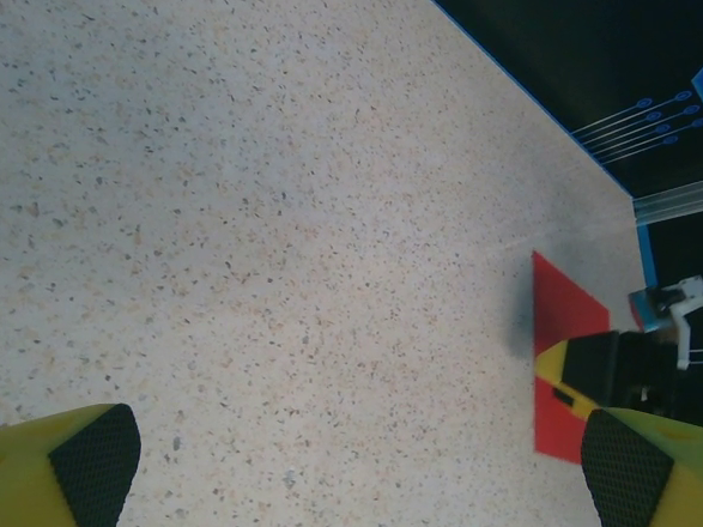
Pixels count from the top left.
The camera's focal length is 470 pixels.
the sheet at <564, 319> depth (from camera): 49.8 cm
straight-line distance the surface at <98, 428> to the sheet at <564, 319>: 49.9 cm
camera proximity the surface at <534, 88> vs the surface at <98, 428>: the surface at <98, 428>
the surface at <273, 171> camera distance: 27.2 cm
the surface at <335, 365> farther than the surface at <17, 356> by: 10.1 cm
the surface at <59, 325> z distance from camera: 18.3 cm
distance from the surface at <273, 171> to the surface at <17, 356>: 15.5 cm
